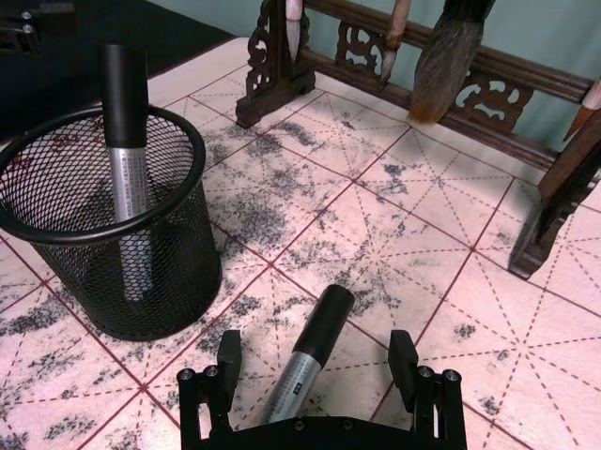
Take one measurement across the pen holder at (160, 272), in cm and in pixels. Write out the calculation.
Physical span ≈ 12.1 cm
Opposite edges: (92, 109), (123, 338)
Span in pixels = sqrt((123 - 92)^2 + (338 - 109)^2) = 231 px
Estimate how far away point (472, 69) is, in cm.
23.3
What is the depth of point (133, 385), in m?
0.188
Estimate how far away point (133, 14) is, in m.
0.460
